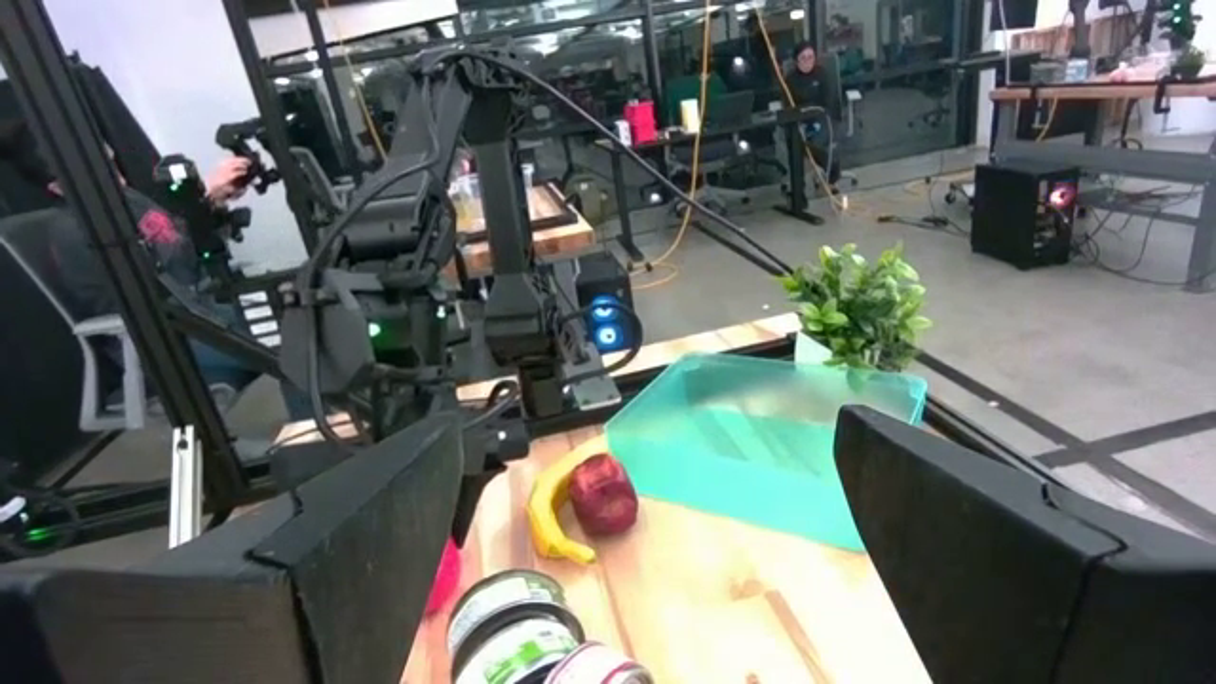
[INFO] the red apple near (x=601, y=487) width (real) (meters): 0.054
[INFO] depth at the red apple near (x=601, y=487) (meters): 0.523
